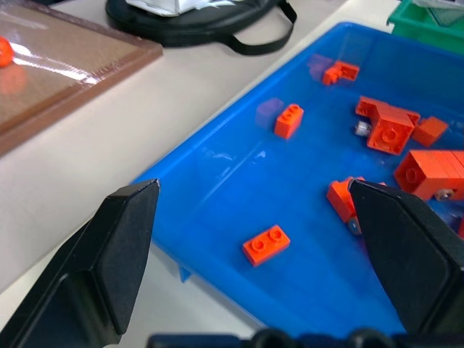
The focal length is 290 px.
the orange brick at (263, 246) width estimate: 1.6 cm
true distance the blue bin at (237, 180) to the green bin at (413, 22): 27.1 cm
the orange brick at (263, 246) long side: 2.9 cm
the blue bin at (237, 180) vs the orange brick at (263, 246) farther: the blue bin
